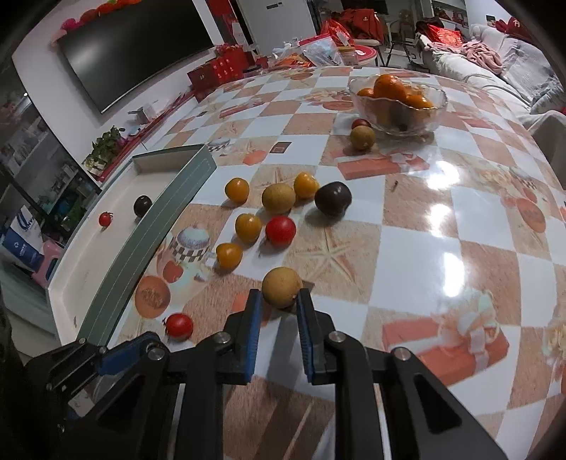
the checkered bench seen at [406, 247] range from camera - 13.4 centimeters
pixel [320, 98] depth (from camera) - 29.9 centimeters
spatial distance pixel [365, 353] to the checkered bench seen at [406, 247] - 9.6 centimeters
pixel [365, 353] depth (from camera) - 6.8 centimeters
